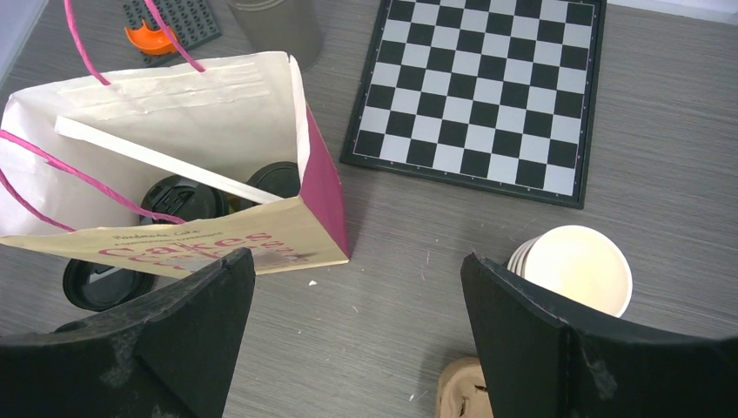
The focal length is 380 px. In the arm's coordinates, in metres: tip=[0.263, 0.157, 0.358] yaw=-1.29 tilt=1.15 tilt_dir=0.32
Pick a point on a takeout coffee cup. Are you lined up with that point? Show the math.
Takeout coffee cup: at (570, 260)
Where the gripper would land if it went straight down: (384, 300)
Error right in the image ≈ 0.166 m
Error up in the image ≈ 0.025 m
Image right, in the arm's axes = (cos(yaw), sin(yaw)) = (cos(-1.29), sin(-1.29)) = (0.277, -0.961)
Image up, in the arm's axes = (-sin(yaw), cos(yaw)) = (0.961, 0.277)
Move = error right × image right + error up × image up = 0.166 × (0.277, -0.961) + 0.025 × (0.961, 0.277) = (0.070, -0.153) m
Goal = tip + move = (0.263, 0.157) + (0.070, -0.153) = (0.333, 0.004) m
Distance to move = √(0.070² + (-0.153)²) = 0.168 m
Lined up (within 0.02 m)? 0.168 ≥ 0.02, so no
